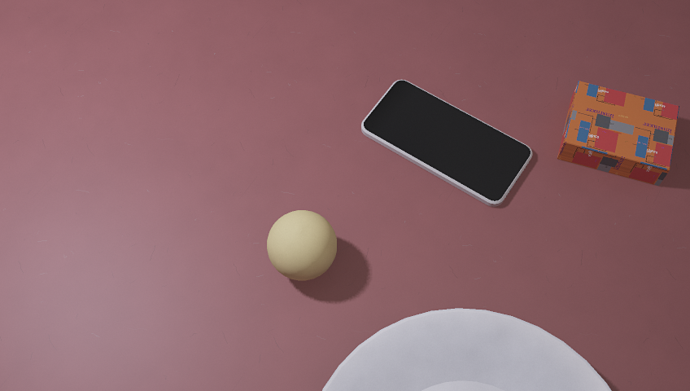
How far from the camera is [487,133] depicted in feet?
2.345

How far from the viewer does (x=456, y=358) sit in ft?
2.015

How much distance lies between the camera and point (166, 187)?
0.699 meters

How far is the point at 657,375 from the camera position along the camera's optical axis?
2.023 feet

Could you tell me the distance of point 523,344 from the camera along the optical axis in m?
0.611

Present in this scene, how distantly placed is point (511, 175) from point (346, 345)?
209 mm

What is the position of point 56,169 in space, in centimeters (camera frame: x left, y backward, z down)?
(25.8, -70.8, -2.4)

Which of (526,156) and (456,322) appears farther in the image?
(526,156)

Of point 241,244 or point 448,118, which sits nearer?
point 241,244

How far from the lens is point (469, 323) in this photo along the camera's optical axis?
61.7 cm

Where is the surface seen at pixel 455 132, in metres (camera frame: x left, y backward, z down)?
(-0.100, -0.716, -0.057)

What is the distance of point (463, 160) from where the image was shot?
0.702 m

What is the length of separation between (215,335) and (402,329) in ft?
0.491

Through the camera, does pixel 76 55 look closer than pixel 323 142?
No

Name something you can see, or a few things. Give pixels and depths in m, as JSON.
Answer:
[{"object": "box", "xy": [619, 133], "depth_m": 0.690}]

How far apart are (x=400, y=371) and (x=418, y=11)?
1.216 feet

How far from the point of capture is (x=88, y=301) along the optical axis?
0.648m

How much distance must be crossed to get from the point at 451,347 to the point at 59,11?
0.510 meters
